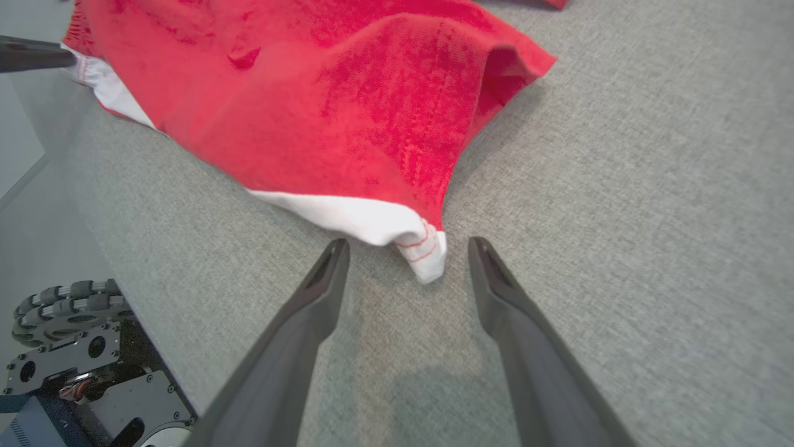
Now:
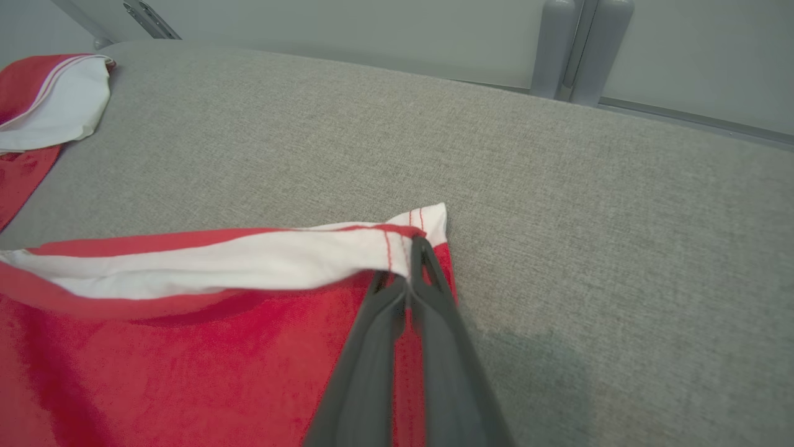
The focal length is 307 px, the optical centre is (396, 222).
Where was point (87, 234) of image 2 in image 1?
out of view
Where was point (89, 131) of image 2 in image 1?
out of view
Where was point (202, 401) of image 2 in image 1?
out of view
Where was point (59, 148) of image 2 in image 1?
out of view
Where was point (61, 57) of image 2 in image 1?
out of view
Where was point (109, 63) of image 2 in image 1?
out of view
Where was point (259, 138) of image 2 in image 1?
out of view
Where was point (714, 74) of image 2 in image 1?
out of view
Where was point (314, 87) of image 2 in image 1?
out of view
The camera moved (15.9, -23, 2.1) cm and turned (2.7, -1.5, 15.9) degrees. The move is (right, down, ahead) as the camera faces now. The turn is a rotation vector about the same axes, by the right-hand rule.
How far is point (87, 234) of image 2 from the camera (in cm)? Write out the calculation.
Same point in image 1: out of view, so can't triangulate
Depth by eye ≈ 21.4 cm
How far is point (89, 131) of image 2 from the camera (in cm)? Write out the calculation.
Same point in image 1: out of view, so can't triangulate
Depth by eye ≈ 27.3 cm
